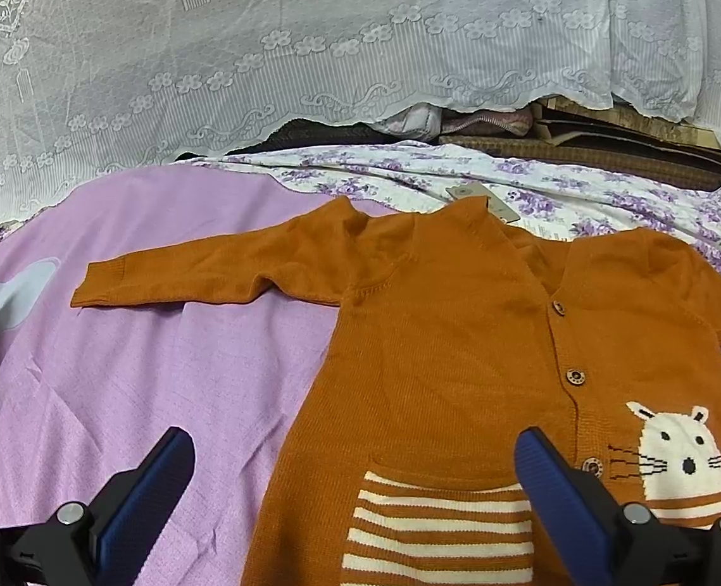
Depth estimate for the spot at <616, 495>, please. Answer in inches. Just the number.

5.7

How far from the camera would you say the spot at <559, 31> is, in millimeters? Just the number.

459

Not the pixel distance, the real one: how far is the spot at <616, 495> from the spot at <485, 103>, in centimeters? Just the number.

59.4

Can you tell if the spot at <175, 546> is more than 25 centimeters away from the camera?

No.

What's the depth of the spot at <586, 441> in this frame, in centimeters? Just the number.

17.1

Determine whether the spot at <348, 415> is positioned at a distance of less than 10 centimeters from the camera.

No.

